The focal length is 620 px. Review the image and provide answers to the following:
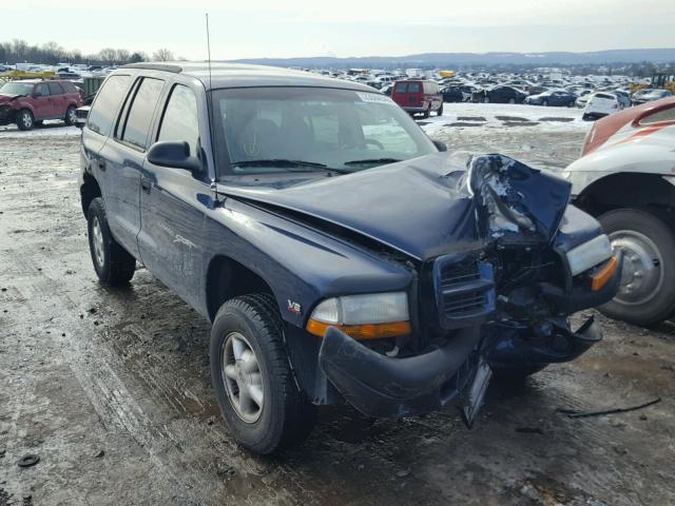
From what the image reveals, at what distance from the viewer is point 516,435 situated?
3.37m

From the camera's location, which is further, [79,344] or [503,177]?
[79,344]

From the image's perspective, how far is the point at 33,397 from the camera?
3.77 meters

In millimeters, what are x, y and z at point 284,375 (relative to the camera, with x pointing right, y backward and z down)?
(-240, -2811, 554)

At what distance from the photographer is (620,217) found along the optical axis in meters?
4.94

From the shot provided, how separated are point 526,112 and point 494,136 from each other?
16803 millimetres

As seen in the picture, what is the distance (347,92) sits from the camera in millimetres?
4430

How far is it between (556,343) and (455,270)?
0.90 meters

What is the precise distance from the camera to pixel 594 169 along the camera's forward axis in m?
5.00

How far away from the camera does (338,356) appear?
247 centimetres

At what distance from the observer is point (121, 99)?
511cm

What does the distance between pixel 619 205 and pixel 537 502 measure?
3.23 metres

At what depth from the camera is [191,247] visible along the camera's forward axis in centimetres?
364

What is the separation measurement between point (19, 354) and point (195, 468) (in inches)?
80.2

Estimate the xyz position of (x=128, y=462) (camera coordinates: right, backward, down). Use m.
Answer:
(-1.05, -3.12, 1.05)

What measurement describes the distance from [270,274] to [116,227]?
2.65 m

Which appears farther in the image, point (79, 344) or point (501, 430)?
point (79, 344)

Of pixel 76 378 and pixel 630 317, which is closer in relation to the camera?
pixel 76 378

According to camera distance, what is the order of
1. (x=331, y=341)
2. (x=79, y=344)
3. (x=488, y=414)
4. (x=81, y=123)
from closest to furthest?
(x=331, y=341), (x=488, y=414), (x=79, y=344), (x=81, y=123)

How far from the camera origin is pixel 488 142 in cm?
1839

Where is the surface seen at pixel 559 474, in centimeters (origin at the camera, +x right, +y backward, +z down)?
(108, -302, 108)

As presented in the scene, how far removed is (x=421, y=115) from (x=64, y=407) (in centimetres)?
2670

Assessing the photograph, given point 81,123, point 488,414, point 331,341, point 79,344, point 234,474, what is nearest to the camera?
point 331,341
